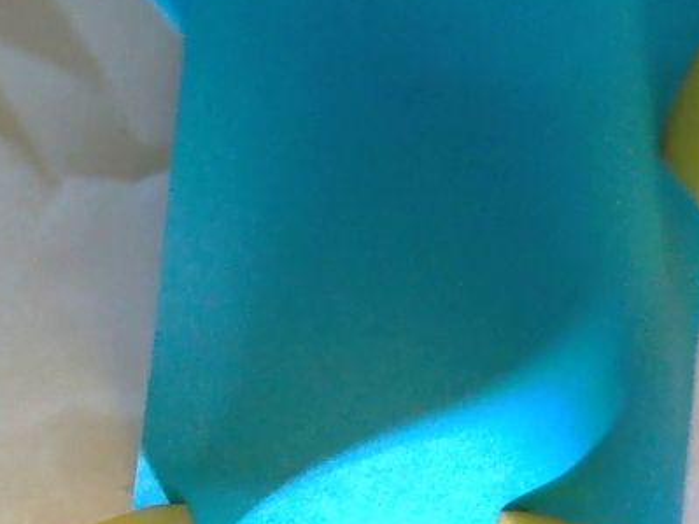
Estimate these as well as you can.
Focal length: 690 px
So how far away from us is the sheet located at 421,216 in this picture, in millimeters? In camera coordinates, the sheet located at 421,216 has a depth of 82 millimetres.
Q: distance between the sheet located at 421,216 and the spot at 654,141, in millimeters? Going straight from the sheet located at 421,216 to the spot at 654,141 covers 32 millimetres.
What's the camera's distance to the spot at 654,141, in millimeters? The z-distance from the camera to the spot at 654,141 is 87 millimetres.
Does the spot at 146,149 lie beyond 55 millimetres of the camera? Yes
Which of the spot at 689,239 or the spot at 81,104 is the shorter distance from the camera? Of the two, the spot at 689,239 and the spot at 81,104, the one nearest the camera is the spot at 81,104.
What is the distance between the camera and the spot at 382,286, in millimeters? From the lens, the spot at 382,286 is about 83 millimetres away.
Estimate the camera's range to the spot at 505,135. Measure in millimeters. The range from the camera to the spot at 505,135 is 81 millimetres.
